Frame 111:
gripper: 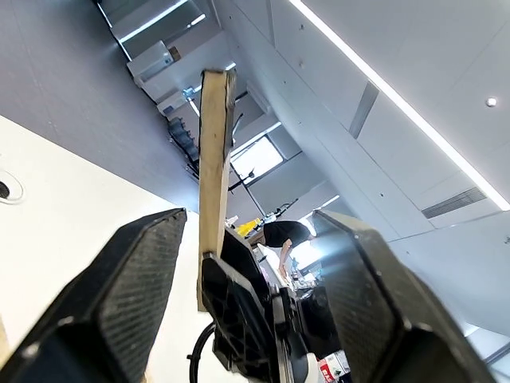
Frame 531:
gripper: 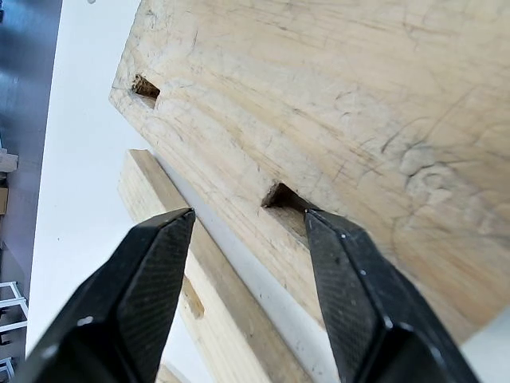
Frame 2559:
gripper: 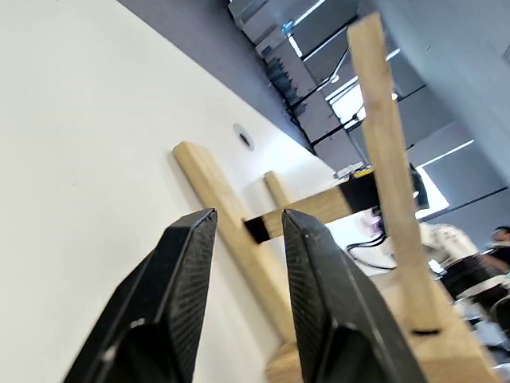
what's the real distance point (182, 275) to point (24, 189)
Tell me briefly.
Straight line: 14.4 cm.

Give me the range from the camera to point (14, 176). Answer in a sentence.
It's about 14.1 cm away.

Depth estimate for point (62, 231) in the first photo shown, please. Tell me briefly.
34.0 cm from the camera.

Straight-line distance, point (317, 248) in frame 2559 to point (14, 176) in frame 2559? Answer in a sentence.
My estimate is 17.7 cm.

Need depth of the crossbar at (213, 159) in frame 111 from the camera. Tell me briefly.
Roughly 10.9 cm.

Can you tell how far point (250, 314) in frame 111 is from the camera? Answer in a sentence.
I'd estimate 12.9 cm.

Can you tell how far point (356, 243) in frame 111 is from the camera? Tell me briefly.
Somewhere near 6.6 cm.

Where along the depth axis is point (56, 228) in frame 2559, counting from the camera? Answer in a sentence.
It's roughly 14.4 cm from the lens.

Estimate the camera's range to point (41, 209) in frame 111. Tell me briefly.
Estimated at 32.8 cm.

